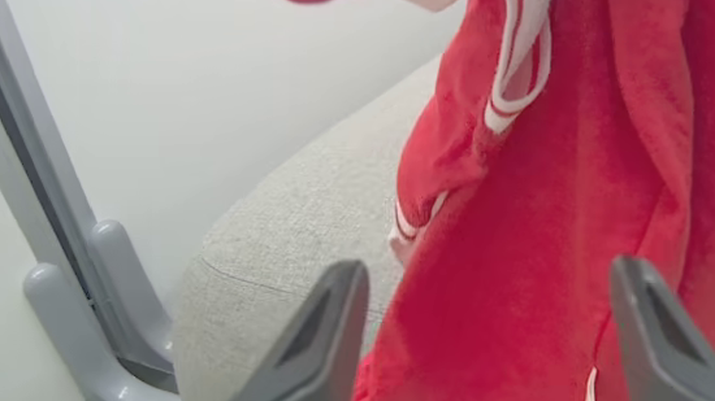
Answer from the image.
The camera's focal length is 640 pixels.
Work out whether point <367, 57> or point <73, 97> is the more distant one.
Point <367, 57>.
How far away from the viewer does point <194, 314> sit? (Unit: cm)
45.5 centimeters.
Depth order question: does point <603, 68> come after point <376, 156> going away from the camera? Write 1 for yes and 0 for no.
0
